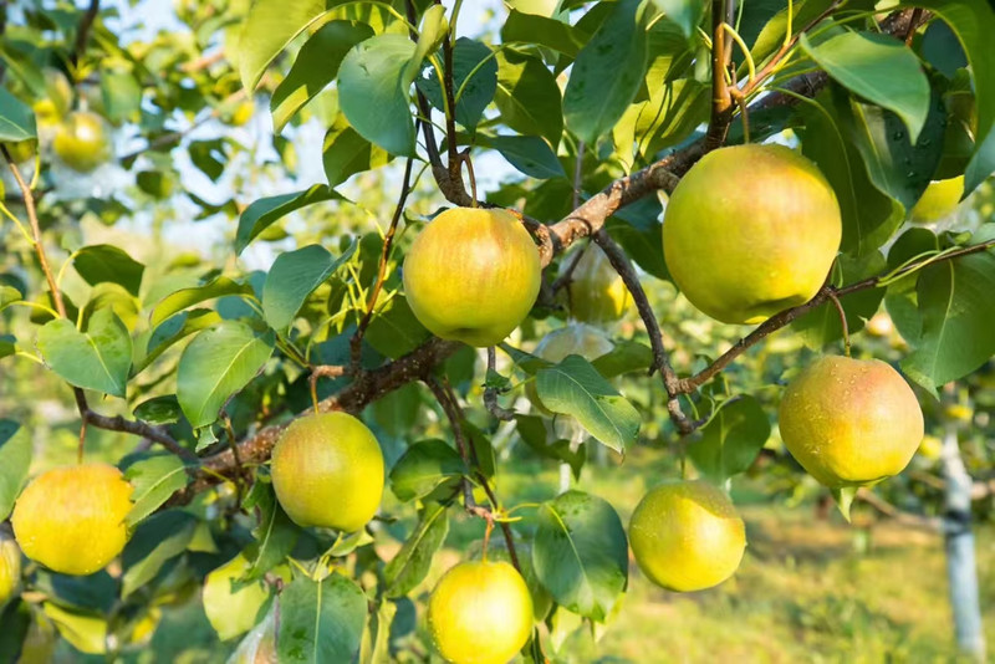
- depth at the yellow pear at pixel (751, 233): 20 inches
- farther of the green leaf at pixel (847, 174) and the surface at (682, 509): the surface at (682, 509)
- measured depth of the thin twig at pixel (382, 269): 26 inches
- the surface at (719, 251) vs the surface at (586, 510) farther: the surface at (586, 510)
- the surface at (687, 106) depth value: 25 inches
